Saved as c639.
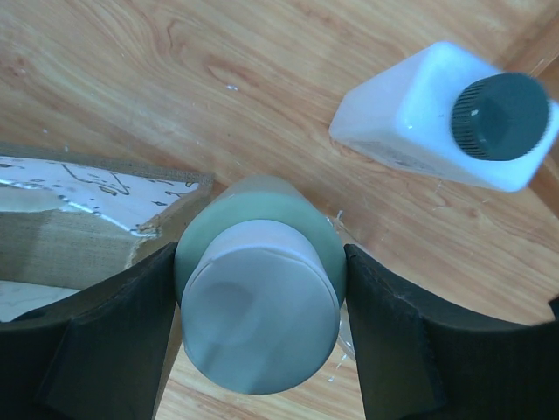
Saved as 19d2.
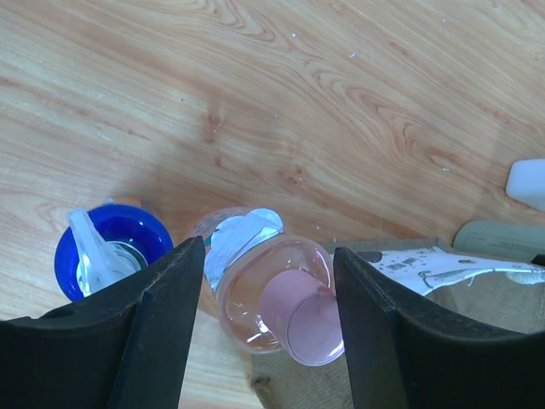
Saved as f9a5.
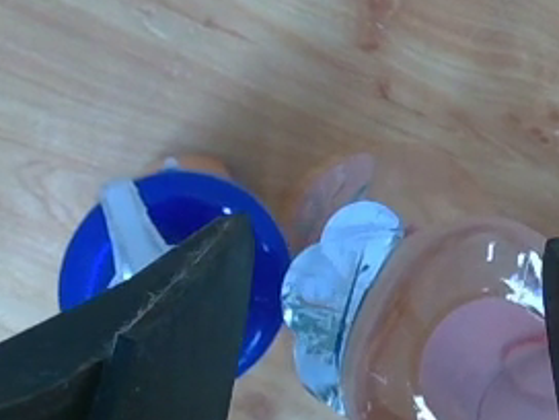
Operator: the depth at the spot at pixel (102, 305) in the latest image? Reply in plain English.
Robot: Maybe 106 mm.
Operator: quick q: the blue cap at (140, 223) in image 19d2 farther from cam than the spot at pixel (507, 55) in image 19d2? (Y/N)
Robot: N
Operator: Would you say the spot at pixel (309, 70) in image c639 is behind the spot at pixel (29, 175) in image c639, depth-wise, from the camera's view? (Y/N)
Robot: Y
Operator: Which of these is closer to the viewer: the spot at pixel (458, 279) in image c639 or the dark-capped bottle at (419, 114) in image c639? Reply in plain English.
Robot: The dark-capped bottle at (419, 114) in image c639 is closer.
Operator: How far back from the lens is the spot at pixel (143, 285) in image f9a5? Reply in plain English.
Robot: I'd estimate 114 mm.
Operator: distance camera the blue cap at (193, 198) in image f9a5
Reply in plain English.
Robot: I'd estimate 208 mm.
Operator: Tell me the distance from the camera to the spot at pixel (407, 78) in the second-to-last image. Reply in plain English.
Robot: The depth is 387 mm.
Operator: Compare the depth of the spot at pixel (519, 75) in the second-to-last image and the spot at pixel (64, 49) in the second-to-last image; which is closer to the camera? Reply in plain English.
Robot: The spot at pixel (64, 49) in the second-to-last image is nearer the lens.
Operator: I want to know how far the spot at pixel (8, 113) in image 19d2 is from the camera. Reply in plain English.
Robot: 269 mm, roughly.
